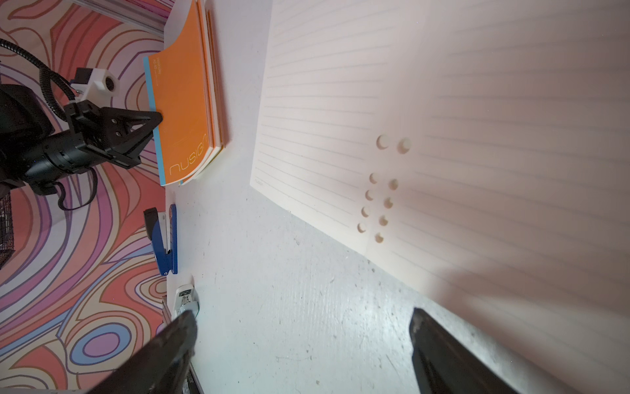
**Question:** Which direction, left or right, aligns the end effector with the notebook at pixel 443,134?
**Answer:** right

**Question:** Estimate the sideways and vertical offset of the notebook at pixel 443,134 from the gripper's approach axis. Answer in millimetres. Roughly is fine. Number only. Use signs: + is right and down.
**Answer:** (62, -66)

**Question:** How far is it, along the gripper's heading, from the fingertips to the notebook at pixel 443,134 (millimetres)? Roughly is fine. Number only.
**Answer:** 41

